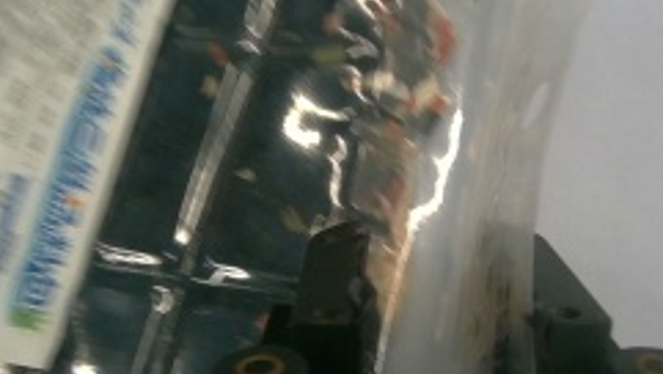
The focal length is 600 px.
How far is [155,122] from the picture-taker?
135mm

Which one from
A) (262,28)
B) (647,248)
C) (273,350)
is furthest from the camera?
(262,28)

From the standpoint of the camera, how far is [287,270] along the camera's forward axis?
0.366ft

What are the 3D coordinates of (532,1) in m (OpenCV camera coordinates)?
(0.049, -0.045, 0.148)

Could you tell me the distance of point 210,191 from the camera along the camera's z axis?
0.12 meters

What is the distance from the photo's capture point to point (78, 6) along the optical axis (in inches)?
6.16

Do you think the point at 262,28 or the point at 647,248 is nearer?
the point at 647,248

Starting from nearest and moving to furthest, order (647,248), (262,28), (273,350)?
1. (273,350)
2. (647,248)
3. (262,28)

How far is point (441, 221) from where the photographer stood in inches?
4.26

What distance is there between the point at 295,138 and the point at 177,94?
1.23 inches

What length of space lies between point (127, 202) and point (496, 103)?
0.08 meters

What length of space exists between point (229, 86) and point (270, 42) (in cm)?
1.4

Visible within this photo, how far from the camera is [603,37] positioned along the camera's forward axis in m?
0.14

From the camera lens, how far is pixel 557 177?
0.13 metres

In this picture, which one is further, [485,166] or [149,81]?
[149,81]

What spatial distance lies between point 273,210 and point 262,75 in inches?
1.28

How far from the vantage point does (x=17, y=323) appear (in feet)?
0.40

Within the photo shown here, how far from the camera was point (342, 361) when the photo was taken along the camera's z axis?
72mm

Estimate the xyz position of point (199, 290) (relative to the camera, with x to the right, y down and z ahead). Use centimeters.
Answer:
(-2.5, 2.0, 11.4)

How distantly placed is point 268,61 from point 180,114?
2.2 centimetres

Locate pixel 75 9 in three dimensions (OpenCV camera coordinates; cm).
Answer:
(-6.3, -4.4, 15.6)
